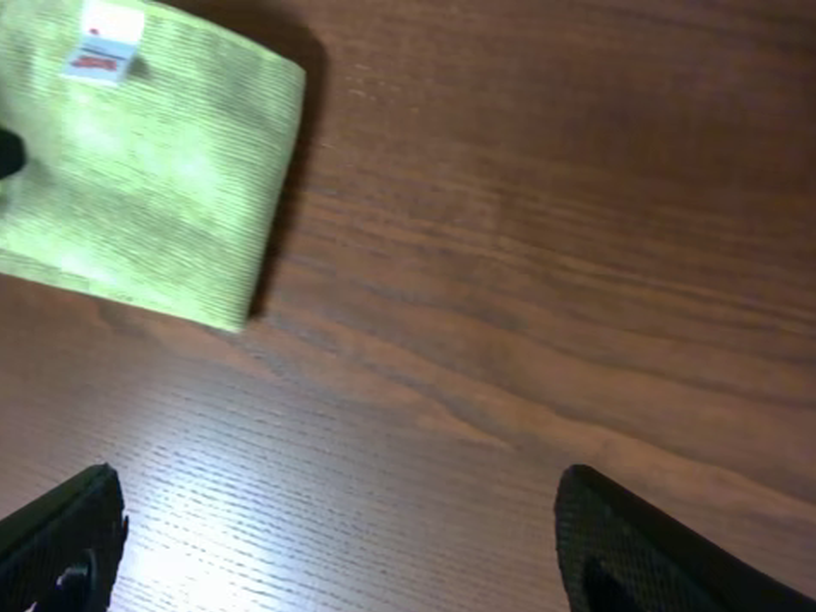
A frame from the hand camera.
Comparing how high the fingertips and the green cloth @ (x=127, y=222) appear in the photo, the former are lower.
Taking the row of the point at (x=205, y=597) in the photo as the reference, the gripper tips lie above it.
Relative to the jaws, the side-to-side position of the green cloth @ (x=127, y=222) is 9 cm left.
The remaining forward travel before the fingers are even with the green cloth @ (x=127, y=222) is 17 cm.
